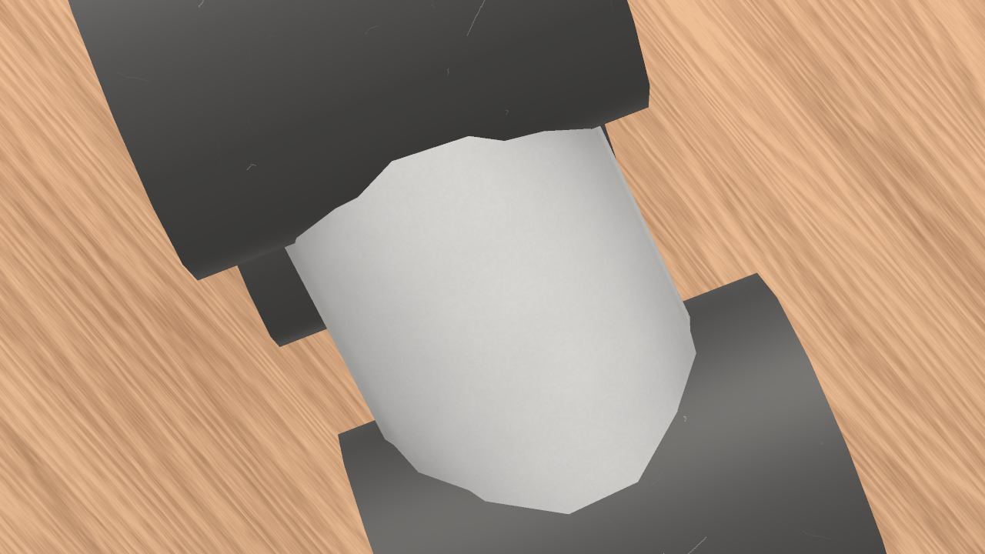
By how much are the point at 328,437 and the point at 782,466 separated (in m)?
0.35

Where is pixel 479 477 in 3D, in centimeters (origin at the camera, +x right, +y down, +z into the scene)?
(-0.3, 4.1, 58.4)

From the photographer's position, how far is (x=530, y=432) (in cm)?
57.6

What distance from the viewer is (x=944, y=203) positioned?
3.001 feet

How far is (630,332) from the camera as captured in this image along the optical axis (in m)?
0.58

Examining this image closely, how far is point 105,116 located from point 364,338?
1.122 feet

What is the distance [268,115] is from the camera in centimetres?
53.8

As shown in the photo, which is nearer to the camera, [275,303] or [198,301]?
[275,303]

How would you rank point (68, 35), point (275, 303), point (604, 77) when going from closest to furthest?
point (604, 77) < point (275, 303) < point (68, 35)

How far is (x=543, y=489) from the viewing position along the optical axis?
0.58 meters

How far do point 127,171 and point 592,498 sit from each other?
35.7 centimetres

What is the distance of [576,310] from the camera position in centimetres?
57.2

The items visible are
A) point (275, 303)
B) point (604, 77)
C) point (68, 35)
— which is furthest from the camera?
point (68, 35)

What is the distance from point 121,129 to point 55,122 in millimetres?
375

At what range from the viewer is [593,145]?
57.9 centimetres

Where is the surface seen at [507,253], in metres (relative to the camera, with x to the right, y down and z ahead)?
(0.003, -0.005, 0.564)

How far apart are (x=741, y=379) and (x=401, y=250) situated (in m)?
0.08

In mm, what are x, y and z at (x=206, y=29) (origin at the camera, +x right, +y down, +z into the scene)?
(-54, -47, 531)

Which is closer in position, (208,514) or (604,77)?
(604,77)

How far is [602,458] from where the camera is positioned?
22.86 inches

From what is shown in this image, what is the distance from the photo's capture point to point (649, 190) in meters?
0.91

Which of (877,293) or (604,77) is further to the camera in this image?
(877,293)

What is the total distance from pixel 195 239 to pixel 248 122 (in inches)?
1.17
